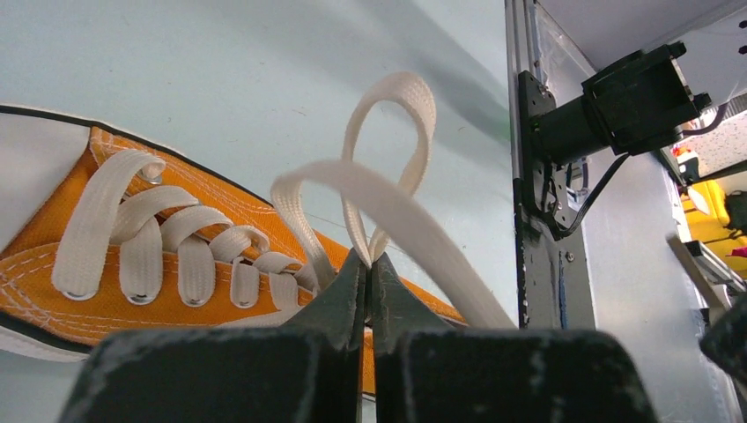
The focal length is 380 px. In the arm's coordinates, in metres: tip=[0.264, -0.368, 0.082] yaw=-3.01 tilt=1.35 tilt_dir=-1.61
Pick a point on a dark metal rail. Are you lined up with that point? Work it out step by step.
Dark metal rail: at (533, 229)
Spot straight below the gripper: (288, 290)
Gap right in the picture ~ 0.255 m
Gap up in the picture ~ 0.092 m
Picture right, in the arm's axes = (cos(yaw), sin(yaw)) = (cos(-3.01), sin(-3.01)) = (-0.991, -0.131)
Picture up, in the arm's axes = (-sin(yaw), cos(yaw)) = (0.131, -0.991)
Move = gap right * picture right + gap up * picture up = 0.255 * (-0.991, -0.131) + 0.092 * (0.131, -0.991) = (-0.241, -0.125) m
Goal = tip + move = (0.264, -0.368) + (-0.241, -0.125) = (0.023, -0.493) m
Distance to move = sqrt((-0.241)**2 + (-0.125)**2) = 0.271 m
Lined up (within 0.02 m)? 0.271 >= 0.02, so no
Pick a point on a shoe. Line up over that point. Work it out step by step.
Shoe: at (97, 292)
Spot straight below the gripper: (288, 290)
Gap right in the picture ~ -0.084 m
Gap up in the picture ~ -0.019 m
Picture right, in the arm's axes = (cos(yaw), sin(yaw)) = (cos(-3.01), sin(-3.01)) = (-0.991, -0.131)
Picture up, in the arm's axes = (-sin(yaw), cos(yaw)) = (0.131, -0.991)
Move = gap right * picture right + gap up * picture up = -0.084 * (-0.991, -0.131) + (-0.019) * (0.131, -0.991) = (0.081, 0.030) m
Goal = tip + move = (0.264, -0.368) + (0.081, 0.030) = (0.345, -0.338) m
Distance to move = sqrt(0.081**2 + 0.030**2) = 0.086 m
Lined up before the move (within 0.02 m)? 0.086 >= 0.02, so no
